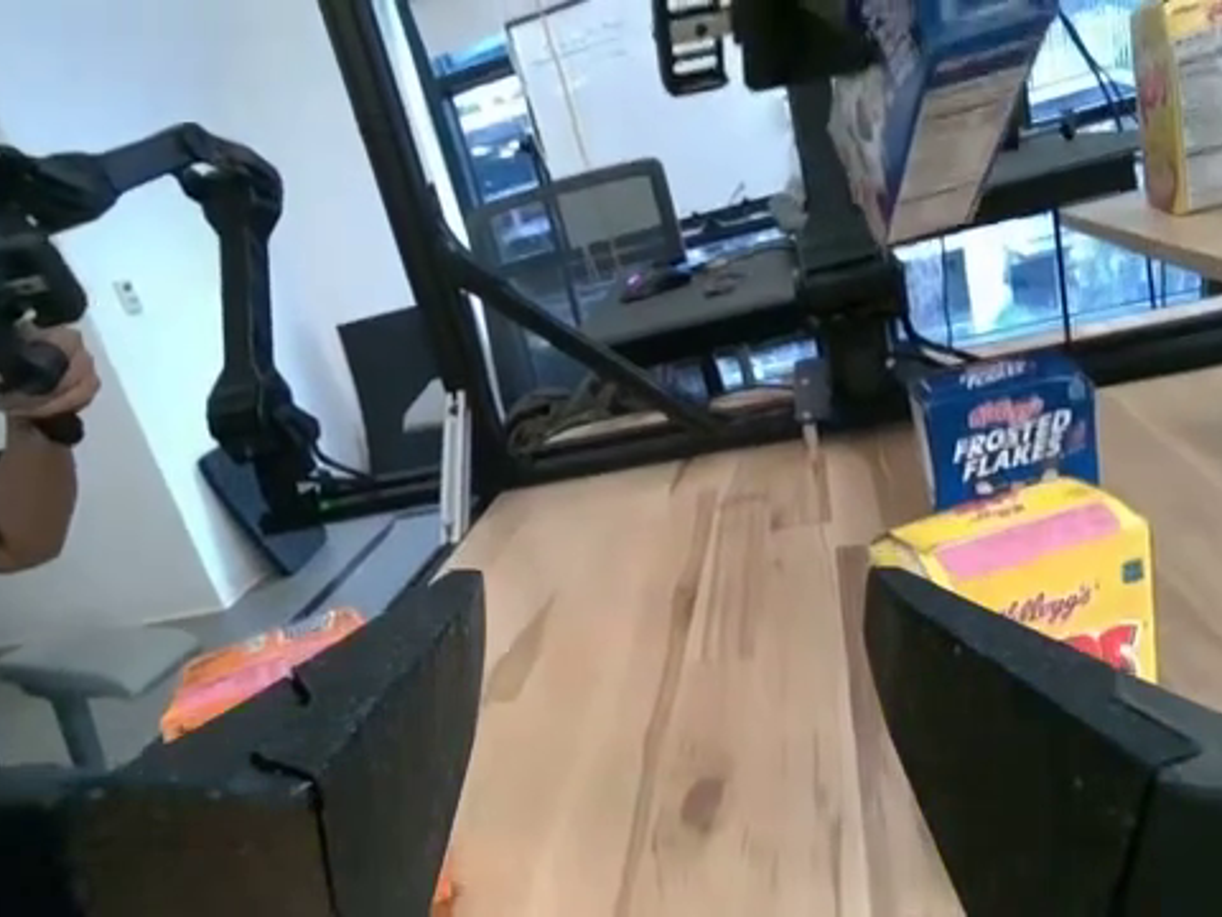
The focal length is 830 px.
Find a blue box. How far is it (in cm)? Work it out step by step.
Position in the image: (1001, 408)
Edge pixels: (923, 443), (1093, 412)
Apparent size = sqrt((1093 - 923)^2 + (443 - 412)^2) = 173 px
True size ≈ 7.7 cm
Distance = focal length * true size / apparent size = 830 * 7.7 / 173 = 36.9 cm
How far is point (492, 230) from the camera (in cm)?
194.1
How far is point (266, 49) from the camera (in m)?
3.219
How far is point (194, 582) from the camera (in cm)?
305.8
